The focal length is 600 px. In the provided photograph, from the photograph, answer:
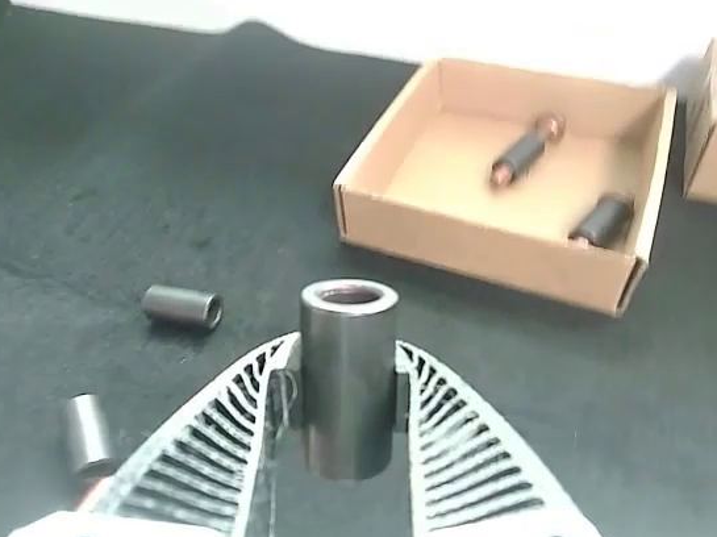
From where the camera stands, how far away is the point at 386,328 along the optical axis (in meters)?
0.120

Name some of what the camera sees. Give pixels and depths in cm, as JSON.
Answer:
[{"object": "upright dark sleeve", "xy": [350, 374], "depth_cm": 11.9}]

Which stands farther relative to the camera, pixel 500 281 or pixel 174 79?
pixel 174 79

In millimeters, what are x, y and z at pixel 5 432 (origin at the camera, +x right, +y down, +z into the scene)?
(-154, 72, 263)

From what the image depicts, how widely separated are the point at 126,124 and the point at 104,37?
0.166m

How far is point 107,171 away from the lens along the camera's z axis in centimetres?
39.3

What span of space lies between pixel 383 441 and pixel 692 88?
1.250ft

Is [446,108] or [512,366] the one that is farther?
[446,108]

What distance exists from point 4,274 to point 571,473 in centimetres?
30.5

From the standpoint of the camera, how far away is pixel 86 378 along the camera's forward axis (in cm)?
28.1

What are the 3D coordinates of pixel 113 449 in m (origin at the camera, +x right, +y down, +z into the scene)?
(-0.102, 0.075, 0.251)

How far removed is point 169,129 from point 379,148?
17.4cm

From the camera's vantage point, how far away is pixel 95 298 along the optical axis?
0.316 meters

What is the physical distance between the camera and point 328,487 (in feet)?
0.816

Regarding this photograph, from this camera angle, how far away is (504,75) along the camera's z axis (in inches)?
15.32

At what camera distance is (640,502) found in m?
0.235

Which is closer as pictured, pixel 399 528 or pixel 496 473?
pixel 496 473

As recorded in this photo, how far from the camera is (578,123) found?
38.6cm
